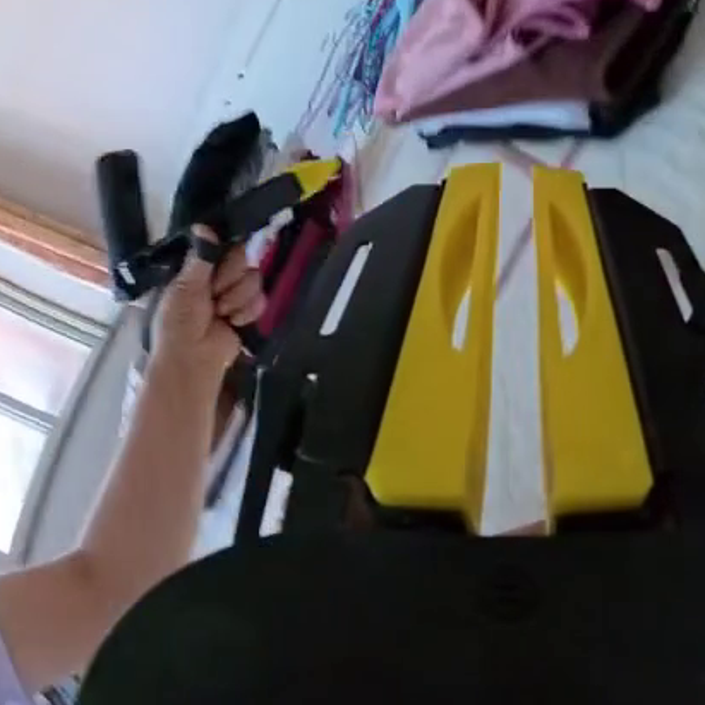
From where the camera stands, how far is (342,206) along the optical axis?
1.888 feet

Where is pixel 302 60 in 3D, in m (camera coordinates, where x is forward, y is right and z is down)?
(1.613, -0.248, -1.046)

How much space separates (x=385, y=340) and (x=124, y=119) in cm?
210.4

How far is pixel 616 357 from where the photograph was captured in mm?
69

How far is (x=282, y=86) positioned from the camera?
5.499ft

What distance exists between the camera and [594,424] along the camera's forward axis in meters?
0.065

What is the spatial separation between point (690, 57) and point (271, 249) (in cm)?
52.8

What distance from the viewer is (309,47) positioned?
1.584 meters

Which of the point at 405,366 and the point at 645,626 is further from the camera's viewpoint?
the point at 405,366

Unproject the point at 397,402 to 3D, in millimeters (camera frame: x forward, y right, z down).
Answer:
(76, 7, 8)

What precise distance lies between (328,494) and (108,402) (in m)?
1.687

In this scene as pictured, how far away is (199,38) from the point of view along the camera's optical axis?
1.560 meters

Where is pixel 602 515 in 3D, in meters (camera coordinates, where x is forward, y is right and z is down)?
(0.060, 0.032, 0.024)

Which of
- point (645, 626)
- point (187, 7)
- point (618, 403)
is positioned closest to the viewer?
point (645, 626)

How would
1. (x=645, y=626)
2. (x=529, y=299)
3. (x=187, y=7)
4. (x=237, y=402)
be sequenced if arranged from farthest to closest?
(x=187, y=7), (x=237, y=402), (x=529, y=299), (x=645, y=626)

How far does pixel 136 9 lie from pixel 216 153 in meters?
1.557

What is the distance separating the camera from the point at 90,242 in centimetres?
185.5

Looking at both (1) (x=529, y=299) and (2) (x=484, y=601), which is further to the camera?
(1) (x=529, y=299)

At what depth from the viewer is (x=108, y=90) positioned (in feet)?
5.487

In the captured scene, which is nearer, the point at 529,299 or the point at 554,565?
the point at 554,565

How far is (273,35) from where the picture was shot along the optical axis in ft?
5.101

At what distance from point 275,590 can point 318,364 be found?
0.038 metres

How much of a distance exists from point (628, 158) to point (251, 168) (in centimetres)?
46.5
